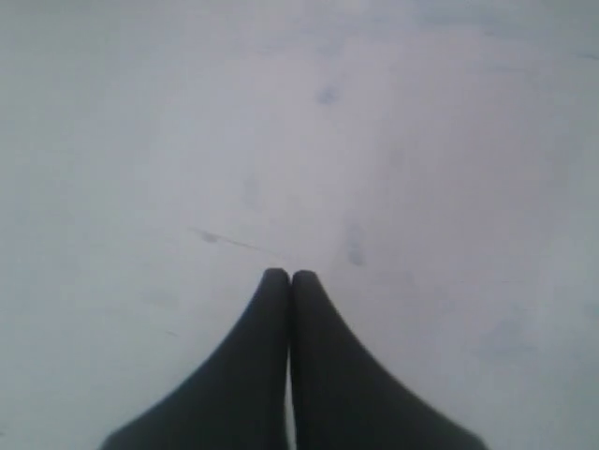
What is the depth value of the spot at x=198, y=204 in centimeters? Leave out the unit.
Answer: 18.4
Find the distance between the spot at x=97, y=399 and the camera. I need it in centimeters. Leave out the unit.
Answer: 17.8
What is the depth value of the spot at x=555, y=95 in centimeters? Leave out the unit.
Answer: 22.3
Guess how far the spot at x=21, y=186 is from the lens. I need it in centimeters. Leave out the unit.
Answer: 16.9
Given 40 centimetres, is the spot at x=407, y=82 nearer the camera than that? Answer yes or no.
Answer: Yes.
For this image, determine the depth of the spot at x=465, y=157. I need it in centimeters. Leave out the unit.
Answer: 21.3
